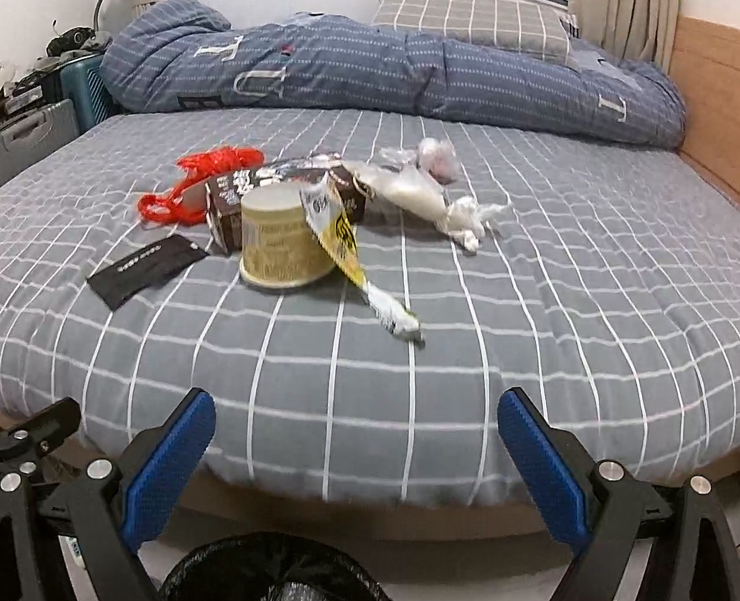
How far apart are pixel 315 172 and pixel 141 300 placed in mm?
214

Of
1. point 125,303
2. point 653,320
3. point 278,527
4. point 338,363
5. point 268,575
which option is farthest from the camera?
point 268,575

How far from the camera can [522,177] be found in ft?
1.74

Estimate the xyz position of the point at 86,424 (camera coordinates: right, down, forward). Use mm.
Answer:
(-217, 97, 207)

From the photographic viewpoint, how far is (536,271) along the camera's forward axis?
33.2cm

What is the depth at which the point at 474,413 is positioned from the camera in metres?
0.22

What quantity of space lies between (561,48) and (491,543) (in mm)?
1215

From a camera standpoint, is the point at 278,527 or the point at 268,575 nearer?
the point at 278,527

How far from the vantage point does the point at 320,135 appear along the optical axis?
658mm

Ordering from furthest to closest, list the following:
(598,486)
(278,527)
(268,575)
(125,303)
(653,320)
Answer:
(268,575)
(278,527)
(653,320)
(125,303)
(598,486)

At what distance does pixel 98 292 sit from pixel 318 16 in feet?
3.09

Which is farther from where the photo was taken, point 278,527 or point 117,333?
point 278,527

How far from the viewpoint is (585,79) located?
0.75 metres

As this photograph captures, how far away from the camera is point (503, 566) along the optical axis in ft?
1.71

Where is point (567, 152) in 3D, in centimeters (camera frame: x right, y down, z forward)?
(47.3, -35.0, 73.1)

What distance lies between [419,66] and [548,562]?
111.4cm

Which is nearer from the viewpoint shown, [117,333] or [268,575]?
[117,333]

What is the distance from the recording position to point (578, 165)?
2.132ft

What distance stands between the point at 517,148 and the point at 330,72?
0.47 m

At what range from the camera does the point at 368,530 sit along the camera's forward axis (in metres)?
0.34

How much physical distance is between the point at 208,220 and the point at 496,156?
21.01 inches

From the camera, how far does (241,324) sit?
0.25 meters

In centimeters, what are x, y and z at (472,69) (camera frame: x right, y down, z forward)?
(25.6, -56.2, 74.2)
